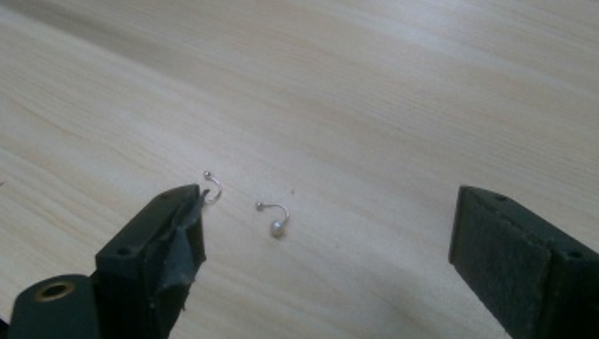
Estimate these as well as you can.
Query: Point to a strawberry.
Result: I can't find the strawberry in this picture.
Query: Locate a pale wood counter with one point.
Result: (408, 81)
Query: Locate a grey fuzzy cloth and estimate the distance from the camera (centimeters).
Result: No grey fuzzy cloth in view, so I can't say.
